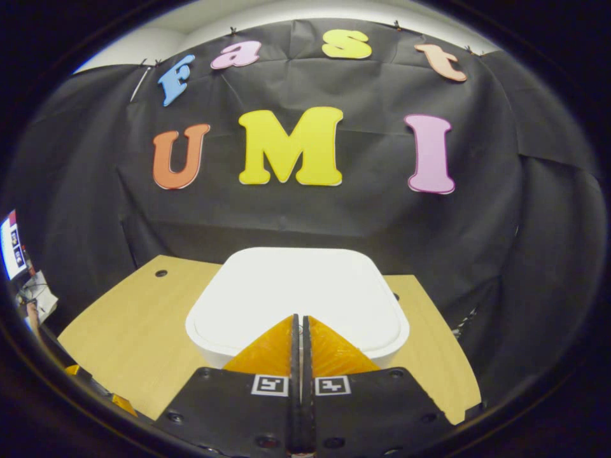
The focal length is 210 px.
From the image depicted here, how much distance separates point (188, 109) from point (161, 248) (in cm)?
73.1

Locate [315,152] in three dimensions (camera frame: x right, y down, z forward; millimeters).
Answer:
(32, -275, 602)

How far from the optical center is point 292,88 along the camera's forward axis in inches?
21.18

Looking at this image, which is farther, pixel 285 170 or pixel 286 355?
pixel 285 170

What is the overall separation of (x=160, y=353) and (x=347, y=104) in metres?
0.98

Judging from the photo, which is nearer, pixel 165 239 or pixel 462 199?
pixel 462 199

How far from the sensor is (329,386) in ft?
0.19

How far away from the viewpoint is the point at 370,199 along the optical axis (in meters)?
0.61

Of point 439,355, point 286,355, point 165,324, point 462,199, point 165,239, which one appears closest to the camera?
point 286,355

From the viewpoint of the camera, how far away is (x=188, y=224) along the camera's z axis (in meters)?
0.72

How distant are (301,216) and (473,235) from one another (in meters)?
0.66

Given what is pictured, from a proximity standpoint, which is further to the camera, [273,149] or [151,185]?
[151,185]

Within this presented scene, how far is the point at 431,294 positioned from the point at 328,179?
658 millimetres

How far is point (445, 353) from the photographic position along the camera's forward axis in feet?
1.07

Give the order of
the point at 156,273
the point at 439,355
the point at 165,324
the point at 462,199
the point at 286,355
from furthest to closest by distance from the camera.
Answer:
1. the point at 156,273
2. the point at 462,199
3. the point at 165,324
4. the point at 439,355
5. the point at 286,355

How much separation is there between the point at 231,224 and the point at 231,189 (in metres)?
0.15

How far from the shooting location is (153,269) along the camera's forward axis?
2.174 ft

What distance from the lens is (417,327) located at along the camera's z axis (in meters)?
0.45

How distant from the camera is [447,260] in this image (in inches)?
24.54

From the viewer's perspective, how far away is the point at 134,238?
2.472ft

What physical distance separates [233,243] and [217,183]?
0.26m

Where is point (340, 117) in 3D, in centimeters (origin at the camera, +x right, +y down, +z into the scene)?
(11.1, -40.6, 55.1)

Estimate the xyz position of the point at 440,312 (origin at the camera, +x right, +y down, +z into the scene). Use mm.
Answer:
(600, 410, 668)
